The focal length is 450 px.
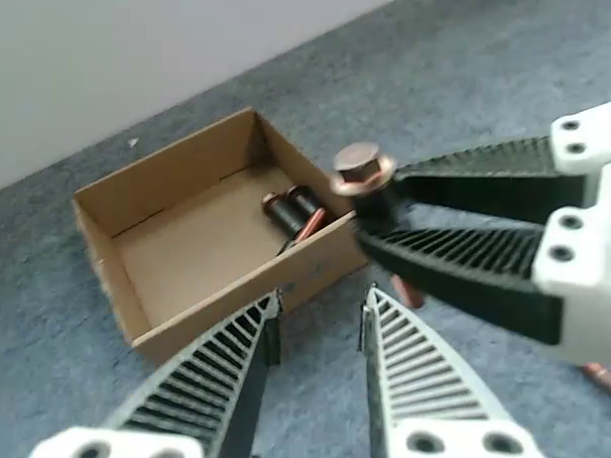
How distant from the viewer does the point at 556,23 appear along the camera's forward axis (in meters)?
0.46

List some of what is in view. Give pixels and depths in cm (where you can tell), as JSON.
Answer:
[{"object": "box", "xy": [107, 244]}, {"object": "wrists", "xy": [292, 207], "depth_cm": 33.3}, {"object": "held bolt", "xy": [363, 173], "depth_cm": 14.2}]

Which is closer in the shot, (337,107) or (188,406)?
(188,406)

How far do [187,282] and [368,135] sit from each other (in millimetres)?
196

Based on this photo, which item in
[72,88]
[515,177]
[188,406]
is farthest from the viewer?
[72,88]

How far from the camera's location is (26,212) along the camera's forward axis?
41.2 centimetres

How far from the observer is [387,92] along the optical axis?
43.1 centimetres

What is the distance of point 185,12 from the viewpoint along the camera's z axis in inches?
17.29

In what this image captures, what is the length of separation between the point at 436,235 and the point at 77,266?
309 mm

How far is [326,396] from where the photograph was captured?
251mm

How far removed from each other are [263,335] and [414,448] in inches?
1.86

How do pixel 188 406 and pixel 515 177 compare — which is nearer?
pixel 188 406

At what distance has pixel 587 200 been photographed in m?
0.13

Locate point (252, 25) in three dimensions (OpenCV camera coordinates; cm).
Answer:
(-5.5, -21.3, 48.0)

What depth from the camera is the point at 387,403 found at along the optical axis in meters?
0.09

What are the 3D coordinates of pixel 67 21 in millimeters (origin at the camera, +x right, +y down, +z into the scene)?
(-204, -178, 393)

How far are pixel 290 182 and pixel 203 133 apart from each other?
78 mm

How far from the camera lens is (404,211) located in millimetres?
152
